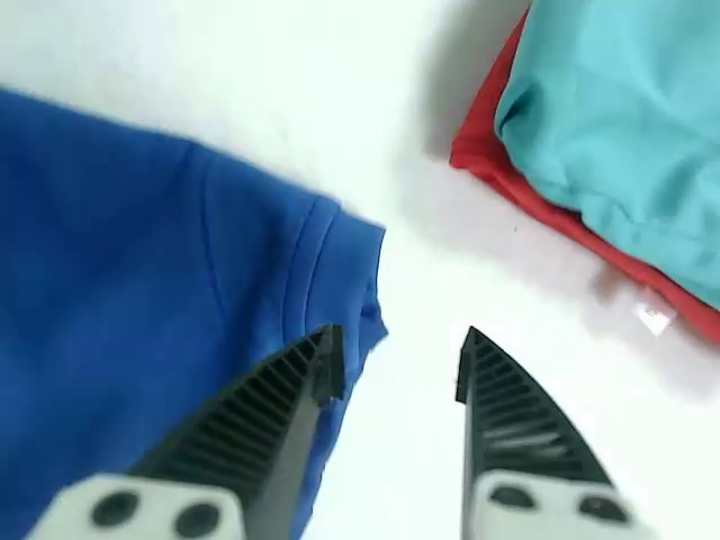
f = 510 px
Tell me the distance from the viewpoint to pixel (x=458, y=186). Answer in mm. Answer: Close to 198mm.
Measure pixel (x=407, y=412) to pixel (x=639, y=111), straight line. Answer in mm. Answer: Estimated: 128mm.
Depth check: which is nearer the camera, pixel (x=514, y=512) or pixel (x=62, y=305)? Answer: Pixel (x=514, y=512).
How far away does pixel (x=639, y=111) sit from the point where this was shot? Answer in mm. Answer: Roughly 158mm from the viewpoint.
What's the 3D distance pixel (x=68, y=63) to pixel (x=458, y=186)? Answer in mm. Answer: 147mm
